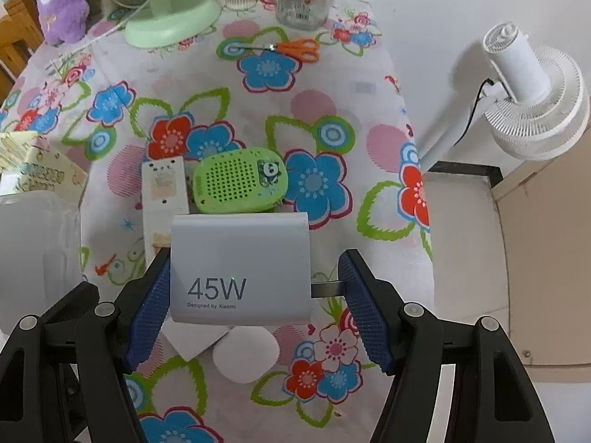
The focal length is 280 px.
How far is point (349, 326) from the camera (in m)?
0.217
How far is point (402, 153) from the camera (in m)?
0.289
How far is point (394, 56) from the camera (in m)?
0.568
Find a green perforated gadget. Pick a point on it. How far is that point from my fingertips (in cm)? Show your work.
Where the fingertips would meet: at (261, 258), depth ≈ 12.9 cm
Green perforated gadget: at (245, 180), depth ≈ 26.9 cm
Ahead = object depth - fingertip depth = 26.9 - 12.9 = 14.0 cm
Right of the fingertips ≈ -1.5 cm
Down from the fingertips ≈ -3.7 cm
Distance = sqrt(ahead^2 + right^2 + down^2) = sqrt(14.0^2 + (-1.5)^2 + (-3.7)^2) = 14.6 cm
